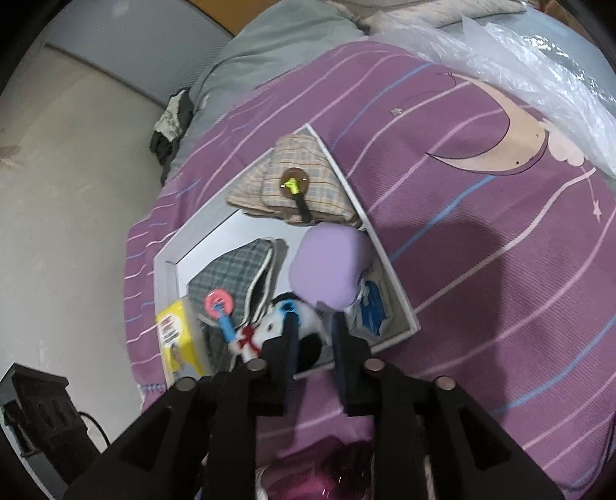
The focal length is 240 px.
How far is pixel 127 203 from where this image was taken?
51.7 cm

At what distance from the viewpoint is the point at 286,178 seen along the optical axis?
169 mm

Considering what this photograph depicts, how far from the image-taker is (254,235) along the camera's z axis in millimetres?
239

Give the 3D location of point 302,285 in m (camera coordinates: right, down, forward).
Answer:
(-0.008, 0.020, 0.172)

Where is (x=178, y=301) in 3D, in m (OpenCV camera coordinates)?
(-0.141, 0.045, 0.216)

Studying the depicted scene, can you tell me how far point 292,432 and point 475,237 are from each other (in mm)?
187

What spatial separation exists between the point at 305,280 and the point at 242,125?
228 mm

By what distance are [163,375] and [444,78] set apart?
1.496 feet

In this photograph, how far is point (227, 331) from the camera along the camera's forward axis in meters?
0.177

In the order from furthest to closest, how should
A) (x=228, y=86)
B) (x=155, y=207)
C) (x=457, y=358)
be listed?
(x=228, y=86)
(x=155, y=207)
(x=457, y=358)

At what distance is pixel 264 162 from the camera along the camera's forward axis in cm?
20.3

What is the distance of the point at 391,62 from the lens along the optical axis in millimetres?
171

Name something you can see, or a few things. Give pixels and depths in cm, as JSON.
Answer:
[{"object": "purple cushion", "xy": [331, 269], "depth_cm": 15.8}]

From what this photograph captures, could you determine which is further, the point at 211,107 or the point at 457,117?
the point at 211,107

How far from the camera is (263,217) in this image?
0.780 feet

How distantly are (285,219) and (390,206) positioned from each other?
0.297 feet

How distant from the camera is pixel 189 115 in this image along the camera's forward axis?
22.93 inches

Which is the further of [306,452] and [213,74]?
[213,74]
